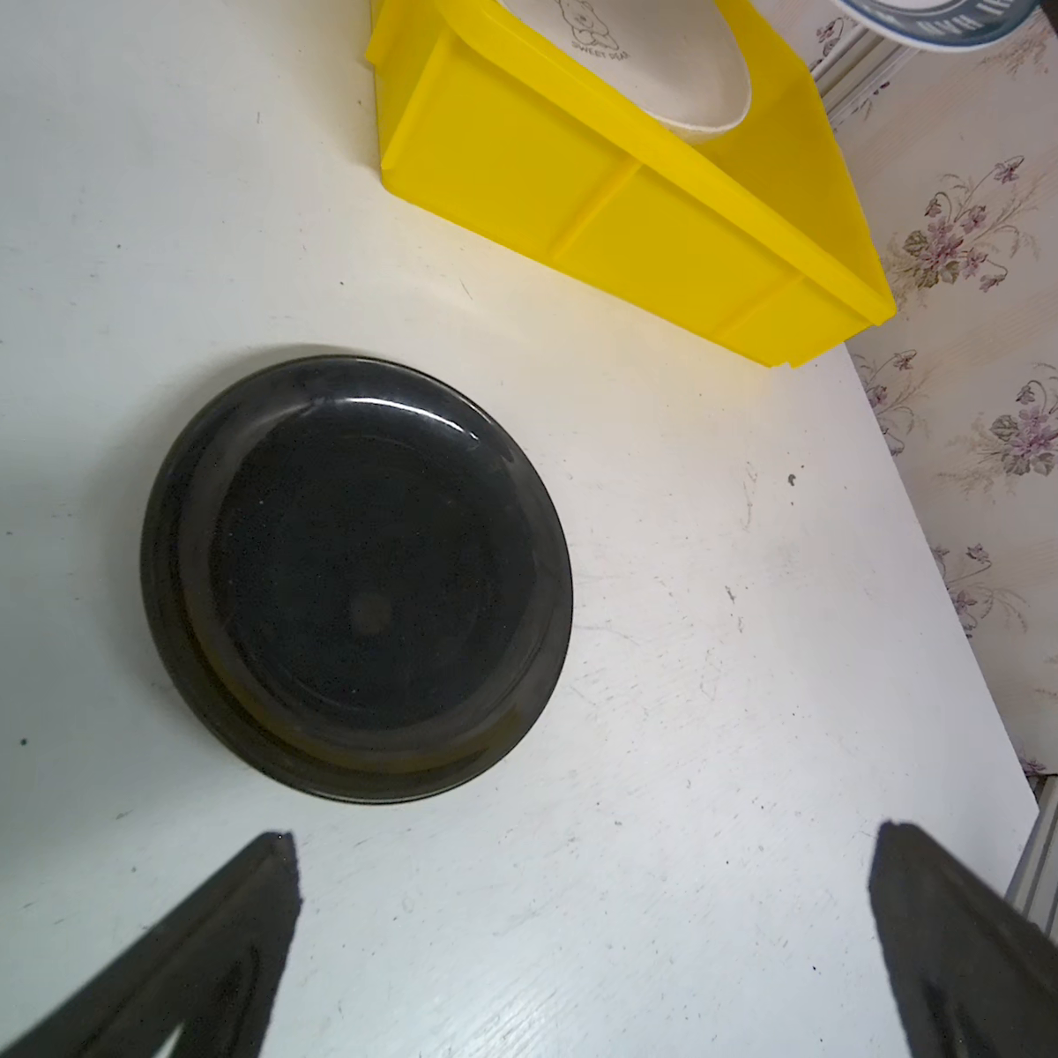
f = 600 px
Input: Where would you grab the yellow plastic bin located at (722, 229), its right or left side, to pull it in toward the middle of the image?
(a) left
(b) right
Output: a
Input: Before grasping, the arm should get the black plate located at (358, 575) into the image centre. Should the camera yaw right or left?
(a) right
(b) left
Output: b
